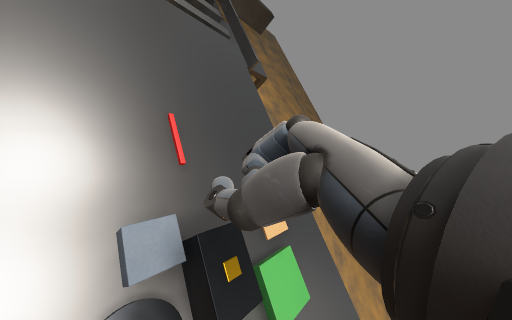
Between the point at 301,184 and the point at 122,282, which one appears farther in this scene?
the point at 122,282

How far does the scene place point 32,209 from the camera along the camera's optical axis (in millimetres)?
238

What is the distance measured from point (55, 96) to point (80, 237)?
0.250 meters

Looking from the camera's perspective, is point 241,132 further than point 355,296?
No

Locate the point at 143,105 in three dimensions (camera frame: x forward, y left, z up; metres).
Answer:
(0.422, 0.264, 0.128)

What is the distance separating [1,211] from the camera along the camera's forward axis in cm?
22.1

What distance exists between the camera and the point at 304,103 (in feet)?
14.416

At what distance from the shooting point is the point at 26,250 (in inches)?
8.67

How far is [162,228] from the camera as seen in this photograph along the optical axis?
11.56 inches

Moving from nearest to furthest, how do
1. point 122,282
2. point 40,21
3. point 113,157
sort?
1. point 122,282
2. point 113,157
3. point 40,21

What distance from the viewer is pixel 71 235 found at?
251 mm

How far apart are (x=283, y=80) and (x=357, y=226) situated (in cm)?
451.1

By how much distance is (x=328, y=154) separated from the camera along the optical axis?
0.226ft

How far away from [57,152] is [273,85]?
11.880ft

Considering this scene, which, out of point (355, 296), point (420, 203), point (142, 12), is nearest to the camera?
point (420, 203)

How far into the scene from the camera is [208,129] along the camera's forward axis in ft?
1.736

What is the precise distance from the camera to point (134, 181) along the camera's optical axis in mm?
335

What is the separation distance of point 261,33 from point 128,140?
17.453ft

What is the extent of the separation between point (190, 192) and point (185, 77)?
382 millimetres

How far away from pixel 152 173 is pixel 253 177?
1.139 feet

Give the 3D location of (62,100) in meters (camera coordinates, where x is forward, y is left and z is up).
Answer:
(0.318, 0.343, 0.105)

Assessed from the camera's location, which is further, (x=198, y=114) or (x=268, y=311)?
(x=198, y=114)

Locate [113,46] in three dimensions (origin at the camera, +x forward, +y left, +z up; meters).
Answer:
(0.442, 0.351, 0.280)
